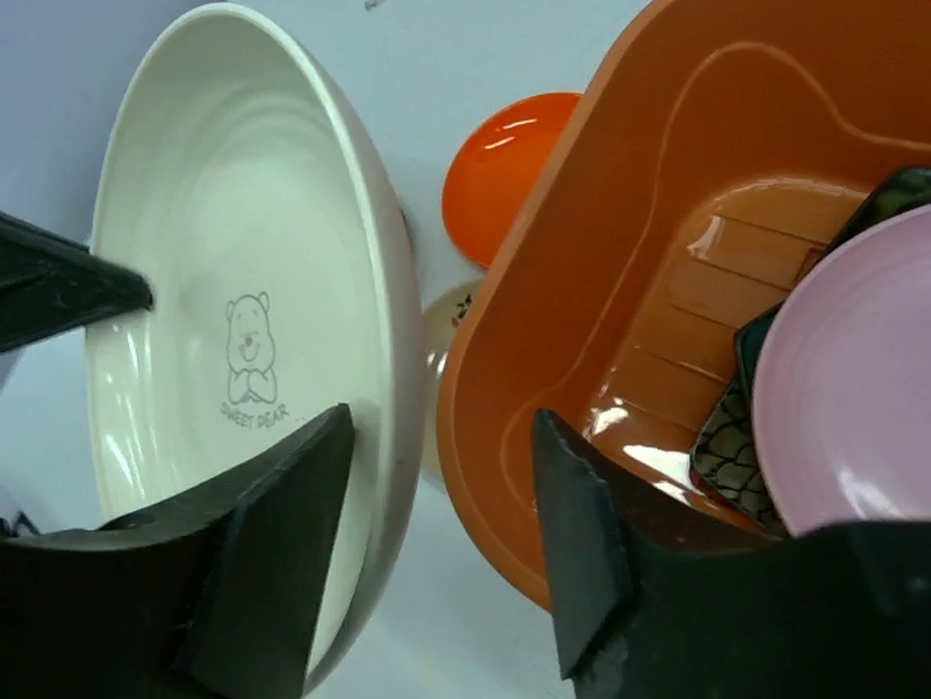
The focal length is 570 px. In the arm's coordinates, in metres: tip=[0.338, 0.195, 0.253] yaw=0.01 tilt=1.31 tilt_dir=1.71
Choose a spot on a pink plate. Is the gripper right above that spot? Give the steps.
Pink plate: pixel (858, 364)
Where the gripper would land: (441, 421)
Gap right in the picture ≈ 0.127 m
Gap up in the picture ≈ 0.050 m
Picture right, in the arm's axes = (cos(yaw), sin(yaw)) = (cos(0.01), sin(0.01)) = (1.000, 0.010)
Picture up, in the arm's axes = (-sin(yaw), cos(yaw)) = (-0.010, 1.000)
Move = gap right · picture right + gap up · picture up = 0.127 · (1.000, 0.010) + 0.050 · (-0.010, 1.000) = (0.127, 0.051) m
Target = tip + move = (0.338, 0.195) + (0.127, 0.051) = (0.465, 0.246) m
Length of the move = √(0.127² + 0.051²) = 0.137 m
Lined up (within 0.02 m)? 0.137 ≥ 0.02, so no
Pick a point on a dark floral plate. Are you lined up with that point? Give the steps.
Dark floral plate: pixel (735, 437)
Where the gripper would land: (441, 421)
Gap right in the picture ≈ 0.074 m
Gap up in the picture ≈ 0.031 m (as if seen from straight overhead; perspective puts the point's pixel below the landing spot)
Picture right, in the arm's axes = (cos(yaw), sin(yaw)) = (cos(0.01), sin(0.01)) = (1.000, 0.010)
Picture up, in the arm's axes = (-sin(yaw), cos(yaw)) = (-0.010, 1.000)
Move = gap right · picture right + gap up · picture up = 0.074 · (1.000, 0.010) + 0.031 · (-0.010, 1.000) = (0.074, 0.032) m
Target = tip + move = (0.338, 0.195) + (0.074, 0.032) = (0.412, 0.227) m
Length of the move = √(0.074² + 0.032²) = 0.081 m
Lined up (within 0.02 m)? 0.081 ≥ 0.02, so no
